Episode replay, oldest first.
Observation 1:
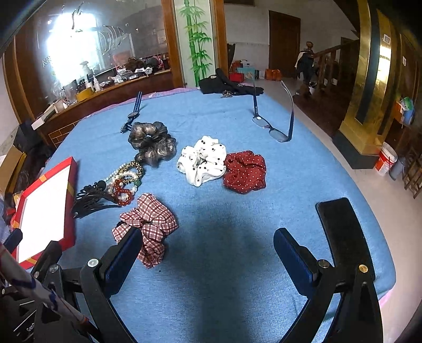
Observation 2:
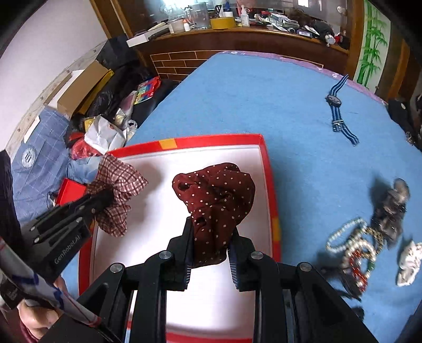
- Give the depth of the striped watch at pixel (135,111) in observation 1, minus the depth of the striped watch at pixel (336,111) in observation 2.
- 27cm
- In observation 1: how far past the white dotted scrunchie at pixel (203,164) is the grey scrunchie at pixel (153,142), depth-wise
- 5cm
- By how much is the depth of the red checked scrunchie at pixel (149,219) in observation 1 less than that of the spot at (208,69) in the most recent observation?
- 19cm
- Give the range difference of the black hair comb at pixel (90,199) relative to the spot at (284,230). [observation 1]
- 13cm
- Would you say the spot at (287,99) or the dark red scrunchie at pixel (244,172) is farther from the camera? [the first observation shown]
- the spot at (287,99)
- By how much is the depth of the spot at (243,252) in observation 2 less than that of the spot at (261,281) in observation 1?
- 8cm
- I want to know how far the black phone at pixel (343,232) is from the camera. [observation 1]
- 17cm
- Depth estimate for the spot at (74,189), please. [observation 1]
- 29cm
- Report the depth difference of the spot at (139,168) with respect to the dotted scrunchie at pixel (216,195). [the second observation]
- 14cm
